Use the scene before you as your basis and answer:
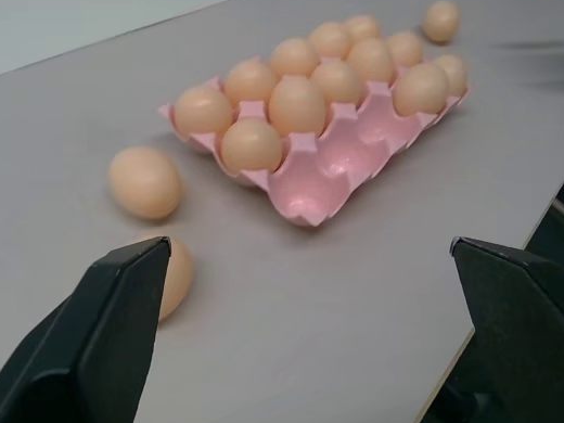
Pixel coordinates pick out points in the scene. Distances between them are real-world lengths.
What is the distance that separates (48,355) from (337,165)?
24.9cm

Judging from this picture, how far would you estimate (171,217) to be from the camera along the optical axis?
0.255 meters

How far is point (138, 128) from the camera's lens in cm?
30.4

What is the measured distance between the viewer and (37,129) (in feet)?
0.946

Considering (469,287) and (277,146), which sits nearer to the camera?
(469,287)

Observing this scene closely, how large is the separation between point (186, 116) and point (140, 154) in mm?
43

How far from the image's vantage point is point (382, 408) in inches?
7.75

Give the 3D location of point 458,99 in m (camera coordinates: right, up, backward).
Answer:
(0.138, 0.088, -0.340)

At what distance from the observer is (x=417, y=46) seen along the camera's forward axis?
0.363 meters

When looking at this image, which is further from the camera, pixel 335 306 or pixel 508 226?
pixel 508 226

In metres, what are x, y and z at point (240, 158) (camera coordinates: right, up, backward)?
(-0.024, 0.030, -0.247)

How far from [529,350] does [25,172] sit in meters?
0.280

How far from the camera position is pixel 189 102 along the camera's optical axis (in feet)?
0.872

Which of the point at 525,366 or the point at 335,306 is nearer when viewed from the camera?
the point at 525,366

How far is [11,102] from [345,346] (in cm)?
28.4

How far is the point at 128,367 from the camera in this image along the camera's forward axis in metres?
0.073

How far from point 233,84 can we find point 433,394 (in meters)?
0.221

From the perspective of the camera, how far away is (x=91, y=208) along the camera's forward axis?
0.819 ft

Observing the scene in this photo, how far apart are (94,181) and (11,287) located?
0.082 m

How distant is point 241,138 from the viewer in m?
0.248

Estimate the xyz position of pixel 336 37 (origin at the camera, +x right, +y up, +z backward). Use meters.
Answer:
(0.043, 0.138, -0.345)

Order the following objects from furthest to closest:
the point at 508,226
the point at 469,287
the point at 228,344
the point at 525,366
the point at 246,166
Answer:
the point at 508,226, the point at 246,166, the point at 228,344, the point at 469,287, the point at 525,366

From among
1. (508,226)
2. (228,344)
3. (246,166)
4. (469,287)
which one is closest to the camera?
(469,287)
